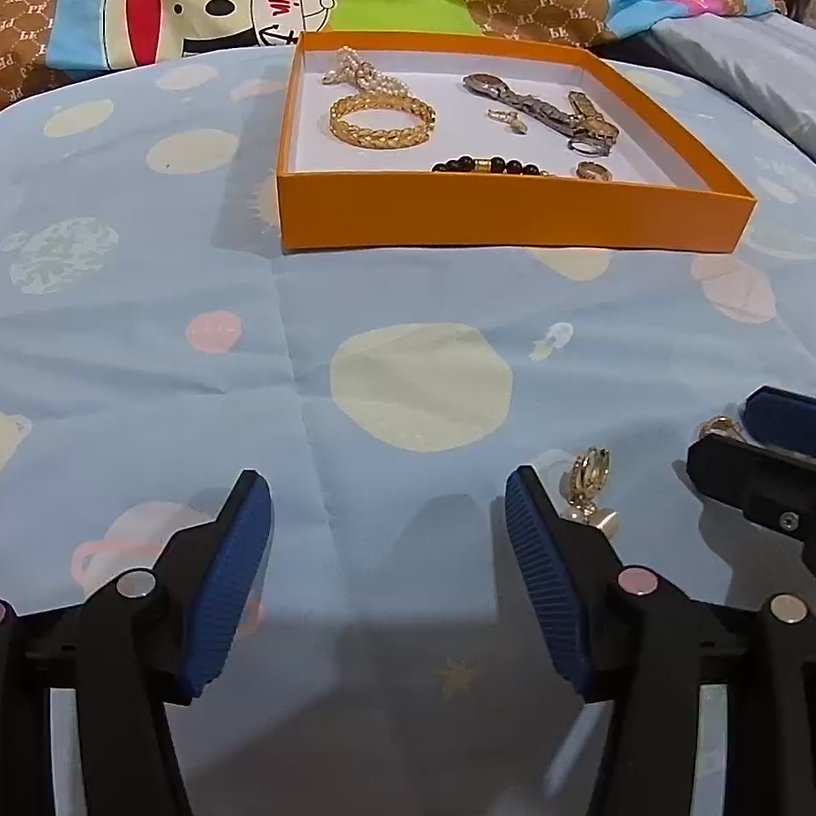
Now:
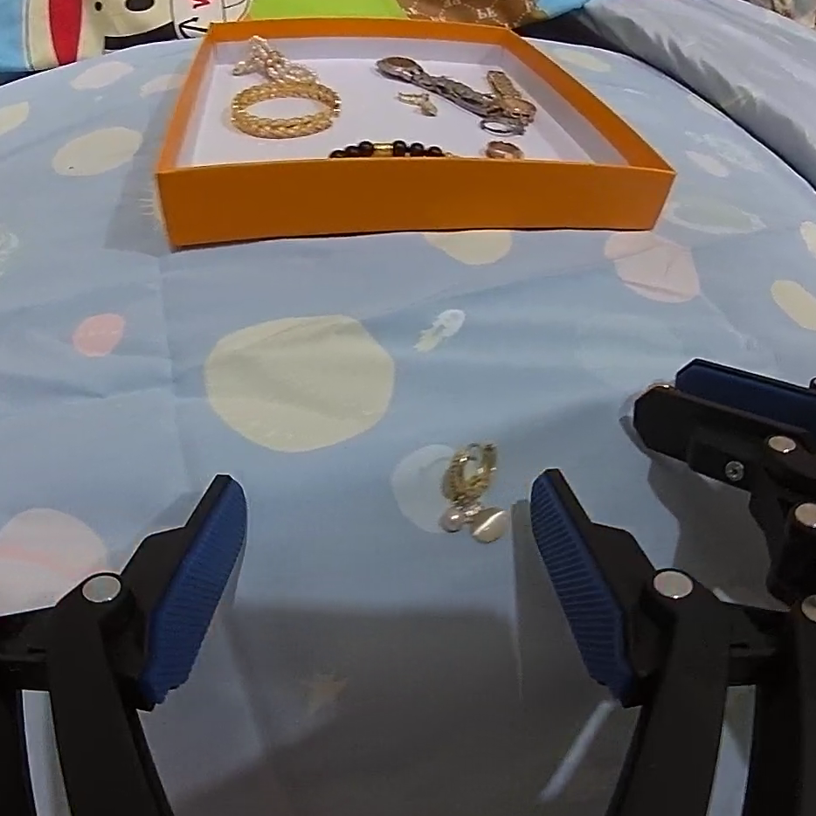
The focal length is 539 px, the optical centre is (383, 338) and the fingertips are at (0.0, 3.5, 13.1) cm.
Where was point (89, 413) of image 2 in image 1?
[207, 409]
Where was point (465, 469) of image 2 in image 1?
[585, 471]
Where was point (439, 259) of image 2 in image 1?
[544, 274]
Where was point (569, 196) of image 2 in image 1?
[656, 217]
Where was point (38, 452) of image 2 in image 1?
[154, 445]
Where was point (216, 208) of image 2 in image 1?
[329, 214]
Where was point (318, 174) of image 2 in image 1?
[425, 186]
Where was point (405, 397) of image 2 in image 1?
[524, 404]
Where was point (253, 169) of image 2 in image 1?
[365, 177]
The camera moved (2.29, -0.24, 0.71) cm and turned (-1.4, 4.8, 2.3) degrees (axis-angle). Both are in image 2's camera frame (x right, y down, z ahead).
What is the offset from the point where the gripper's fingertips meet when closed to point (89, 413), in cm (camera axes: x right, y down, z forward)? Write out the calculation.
Match in image 1: (207, 409)
Lens distortion: too large to triangulate
Depth by eye ≈ 13.9 cm
Right of the camera ≈ -8.5 cm
Down from the camera ≈ 2.2 cm
Offset = (right, down, depth) − fingertips = (-8.5, 2.2, 13.9) − (0.0, 3.5, 13.1) = (-8.5, -1.3, 0.8) cm
Between the fingers? no
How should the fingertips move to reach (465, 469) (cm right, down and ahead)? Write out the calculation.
Match in image 1: (585, 471)
Lens distortion: too large to triangulate
Depth by eye ≈ 13.7 cm
Right of the camera = (x − centre x) × depth / focal length = (465 − 383) × 13.7 / 539 = 2.1 cm
Down from the camera = (y − centre y) × depth / focal length = (469 − 338) × 13.7 / 539 = 3.3 cm
Offset = (right, down, depth) − fingertips = (2.1, 3.3, 13.7) − (0.0, 3.5, 13.1) = (2.1, -0.2, 0.6) cm
Between the fingers? maybe
